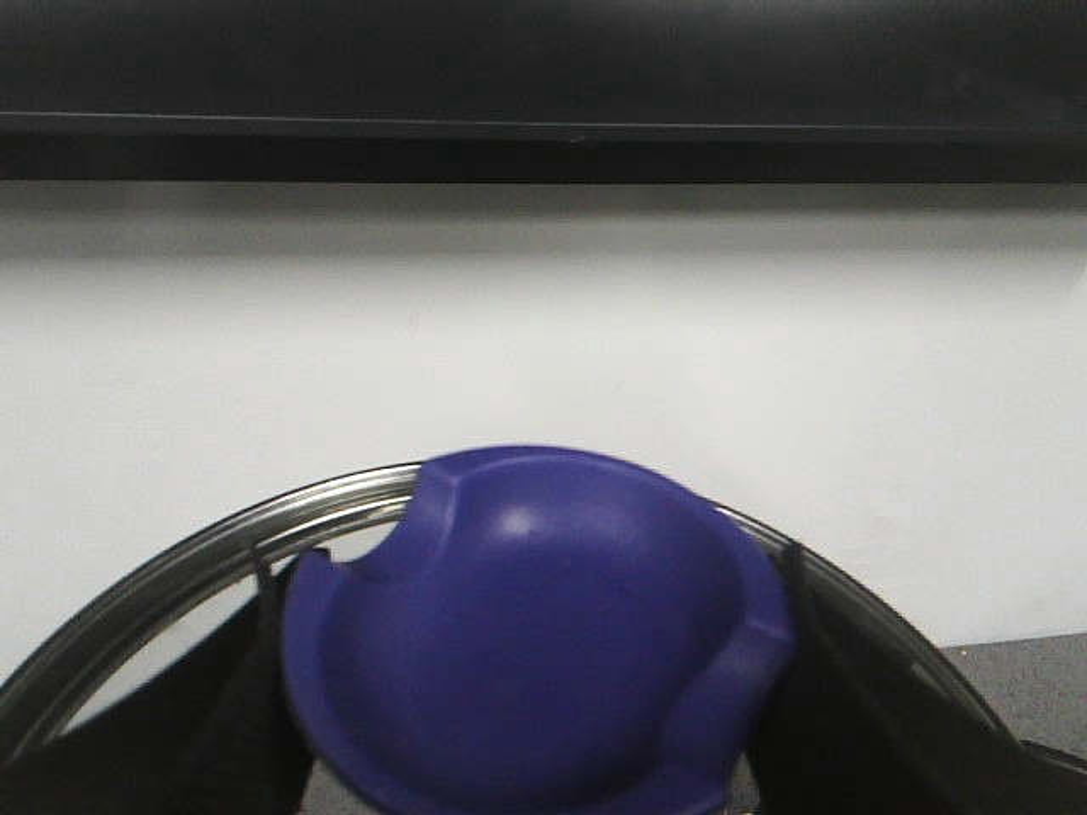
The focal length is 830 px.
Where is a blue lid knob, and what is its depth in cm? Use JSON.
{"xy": [561, 640], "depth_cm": 10.8}
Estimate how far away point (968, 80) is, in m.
0.341
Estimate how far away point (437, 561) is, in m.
0.114
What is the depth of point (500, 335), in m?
0.400
